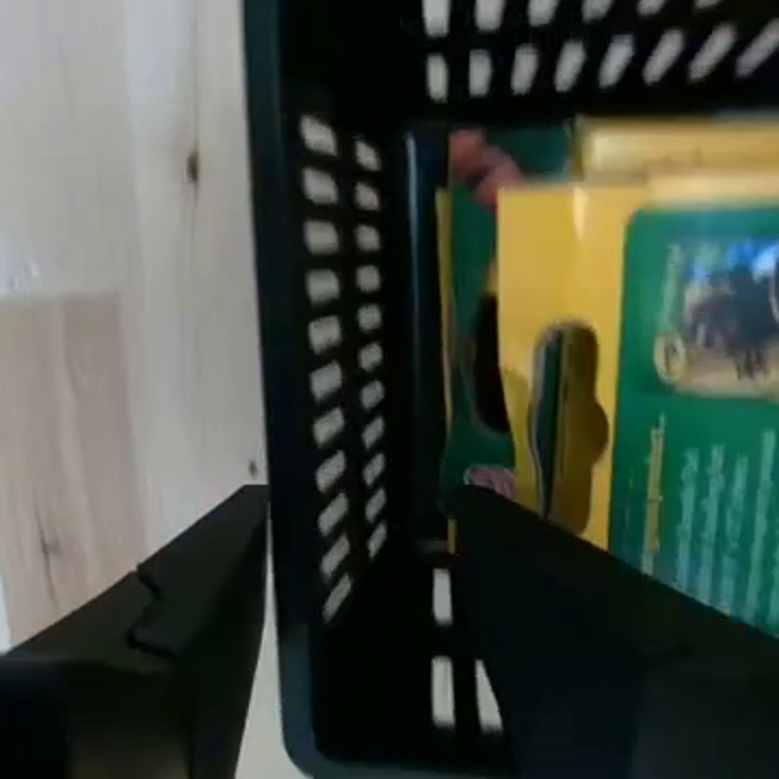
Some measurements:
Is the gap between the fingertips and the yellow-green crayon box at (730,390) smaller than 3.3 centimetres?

No.

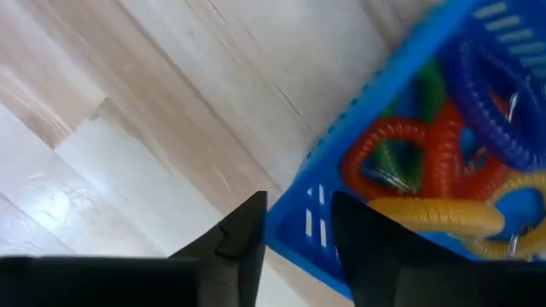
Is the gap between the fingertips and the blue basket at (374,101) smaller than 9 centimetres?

Yes.

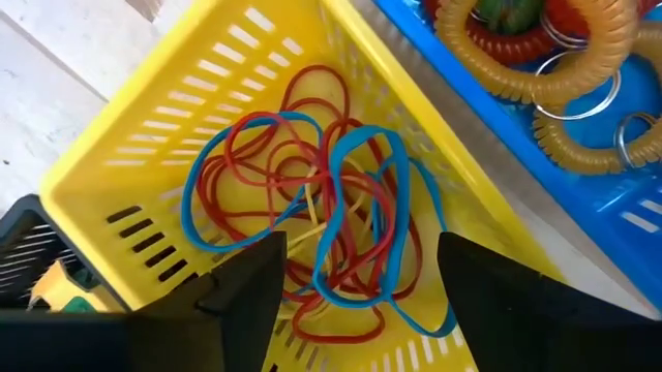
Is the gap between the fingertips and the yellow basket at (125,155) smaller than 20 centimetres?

Yes.

